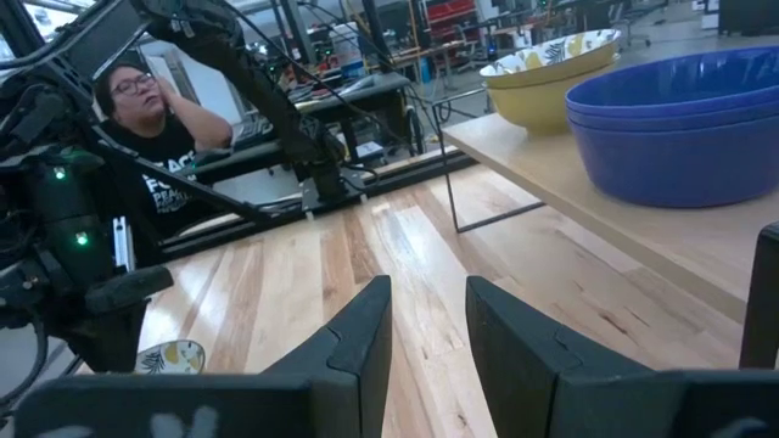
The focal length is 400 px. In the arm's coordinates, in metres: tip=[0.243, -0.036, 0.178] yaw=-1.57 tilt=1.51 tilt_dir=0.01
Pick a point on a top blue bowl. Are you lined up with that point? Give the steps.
Top blue bowl: pixel (704, 83)
Where the gripper would land if lowered straight down: below the picture
Error right in the picture ≈ 0.191 m
Error up in the picture ≈ 0.170 m
Picture right, in the arm's axes = (cos(yaw), sin(yaw)) = (cos(-1.57), sin(-1.57)) = (0.001, -1.000)
Picture up, in the arm's axes = (-sin(yaw), cos(yaw)) = (1.000, 0.001)
Move = error right × picture right + error up × picture up = 0.191 × (0.001, -1.000) + 0.170 × (1.000, 0.001) = (0.170, -0.191) m
Target = tip + move = (0.243, -0.036) + (0.170, -0.191) = (0.413, -0.227) m
Length of the move = √(0.170² + (-0.191)²) = 0.256 m
Lined up (within 0.02 m)? 0.256 ≥ 0.02, so no
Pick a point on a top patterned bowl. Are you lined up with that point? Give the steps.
Top patterned bowl: pixel (537, 68)
Where the gripper would land if lowered straight down: below the picture
Error right in the picture ≈ 0.113 m
Error up in the picture ≈ 0.245 m
Picture right, in the arm's axes = (cos(yaw), sin(yaw)) = (cos(-1.57), sin(-1.57)) = (0.001, -1.000)
Picture up, in the arm's axes = (-sin(yaw), cos(yaw)) = (1.000, 0.001)
Move = error right × picture right + error up × picture up = 0.113 × (0.001, -1.000) + 0.245 × (1.000, 0.001) = (0.245, -0.113) m
Target = tip + move = (0.243, -0.036) + (0.245, -0.113) = (0.488, -0.149) m
Length of the move = √(0.245² + (-0.113)²) = 0.270 m
Lined up (within 0.02 m)? 0.270 ≥ 0.02, so no
